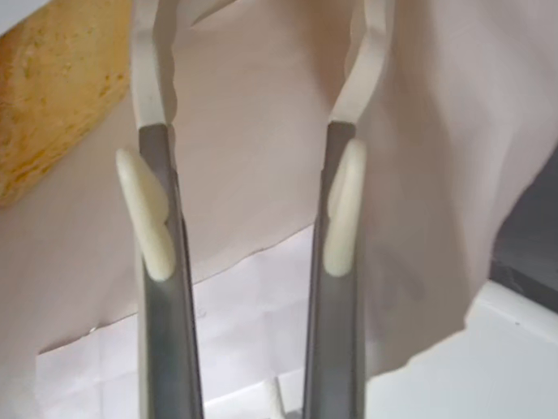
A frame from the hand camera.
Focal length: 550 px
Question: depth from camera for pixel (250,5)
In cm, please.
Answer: 23.5

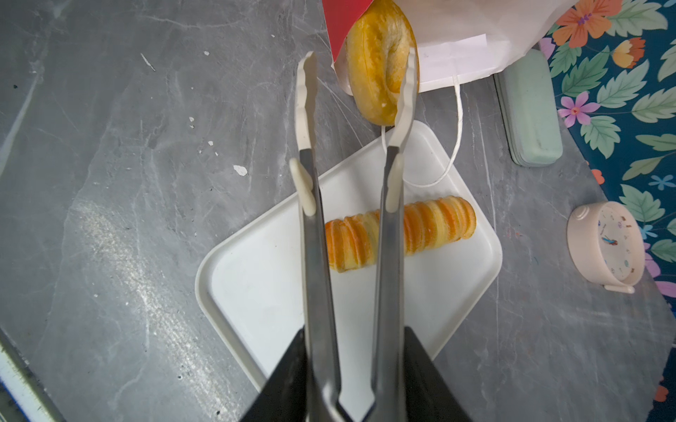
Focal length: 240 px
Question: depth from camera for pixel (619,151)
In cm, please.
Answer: 42.6

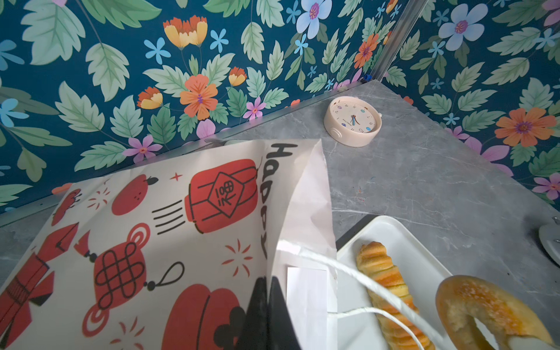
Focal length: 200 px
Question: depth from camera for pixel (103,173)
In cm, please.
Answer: 34.7

